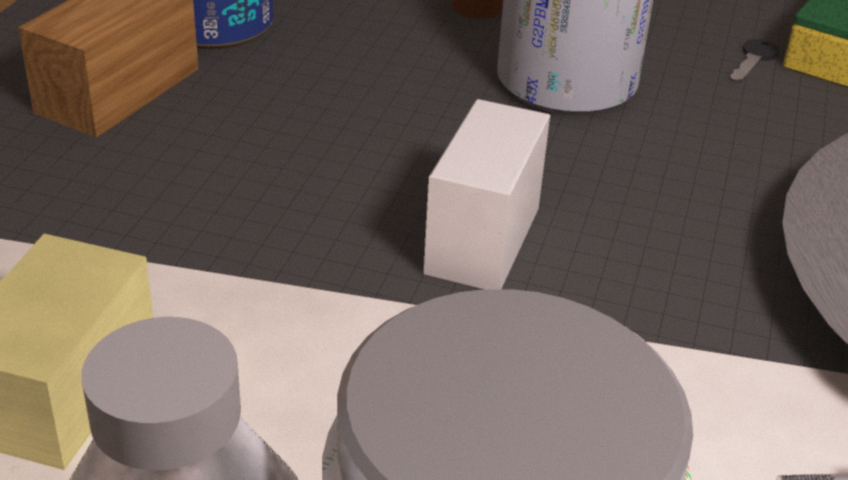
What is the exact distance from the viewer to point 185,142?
579mm

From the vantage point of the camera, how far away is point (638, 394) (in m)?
0.241

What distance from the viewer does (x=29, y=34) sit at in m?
0.564

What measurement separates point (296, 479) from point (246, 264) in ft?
0.797

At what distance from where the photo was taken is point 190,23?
2.019ft

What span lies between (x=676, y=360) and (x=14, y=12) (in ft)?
1.389

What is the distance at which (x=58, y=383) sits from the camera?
0.396 metres

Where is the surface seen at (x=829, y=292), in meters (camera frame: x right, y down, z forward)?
(0.160, 0.021, 0.477)

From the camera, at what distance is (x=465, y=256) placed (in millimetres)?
493

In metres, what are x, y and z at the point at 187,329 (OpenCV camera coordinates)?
(-0.048, 0.018, 0.245)

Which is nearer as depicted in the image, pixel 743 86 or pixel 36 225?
pixel 36 225

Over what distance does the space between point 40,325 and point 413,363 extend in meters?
0.208

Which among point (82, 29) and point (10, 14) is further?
point (10, 14)

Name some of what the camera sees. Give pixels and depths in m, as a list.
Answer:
- block [106, 58]: 0.566 m

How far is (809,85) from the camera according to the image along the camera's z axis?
649 mm

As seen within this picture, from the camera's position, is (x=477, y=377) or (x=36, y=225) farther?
(x=36, y=225)

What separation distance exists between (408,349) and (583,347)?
1.44 inches

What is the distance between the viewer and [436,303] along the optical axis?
0.856 ft
